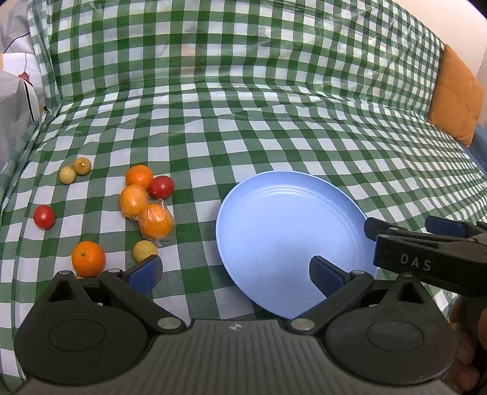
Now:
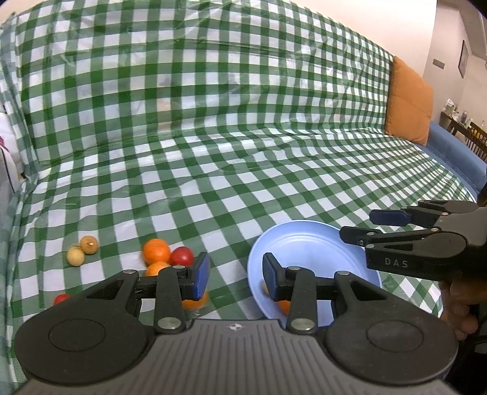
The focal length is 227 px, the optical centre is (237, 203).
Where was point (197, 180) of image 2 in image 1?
[205, 120]
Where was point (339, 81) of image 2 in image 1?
[382, 53]
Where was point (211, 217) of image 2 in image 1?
[207, 155]
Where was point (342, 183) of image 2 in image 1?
[365, 152]
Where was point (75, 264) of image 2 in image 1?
[65, 182]
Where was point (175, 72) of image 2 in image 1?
[202, 20]
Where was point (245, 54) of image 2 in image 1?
[278, 10]
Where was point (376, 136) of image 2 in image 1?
[417, 120]
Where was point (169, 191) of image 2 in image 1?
[174, 127]
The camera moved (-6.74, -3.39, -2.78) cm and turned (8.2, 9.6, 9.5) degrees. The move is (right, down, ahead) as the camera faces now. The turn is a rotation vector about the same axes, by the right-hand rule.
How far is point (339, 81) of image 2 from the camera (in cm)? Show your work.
In image 1: (382, 53)
Lens distortion: too large to triangulate
Depth: about 66.8 cm
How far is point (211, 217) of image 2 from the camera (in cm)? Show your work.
In image 1: (207, 155)
Lens distortion: small
Corrected for the turn = (207, 155) rotated by (-8.2, -9.6, -9.5) degrees = (163, 196)
Shift in x = 163 - 211 = -48 px
Pixels from centre = 163 - 237 = -74 px
Depth = (focal length * move right - pixels from centre * move ahead) / shift = (227 * (-6.74) - (-74) * (-2.78)) / (-48) = (-1529.98 - 205.72) / (-48) = -1735.7 / (-48) = 36.2 cm
